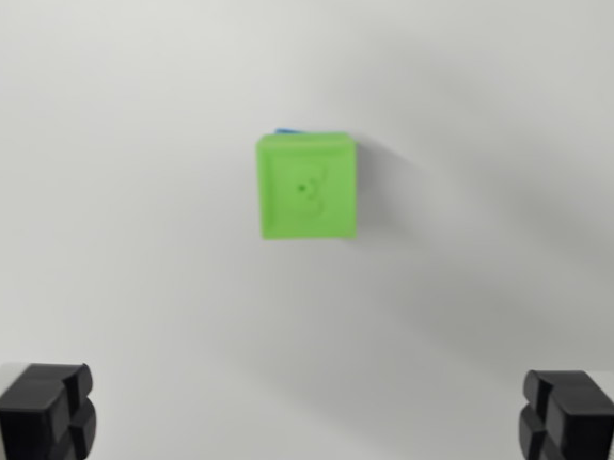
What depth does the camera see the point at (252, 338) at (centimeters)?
~44.0 centimeters
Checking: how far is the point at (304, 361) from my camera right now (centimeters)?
~44.4 centimeters
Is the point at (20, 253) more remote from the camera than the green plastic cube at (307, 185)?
yes
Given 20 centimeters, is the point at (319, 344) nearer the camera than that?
no
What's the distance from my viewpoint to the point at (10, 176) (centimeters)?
~40.8 centimeters
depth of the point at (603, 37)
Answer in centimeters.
~37.4 centimeters
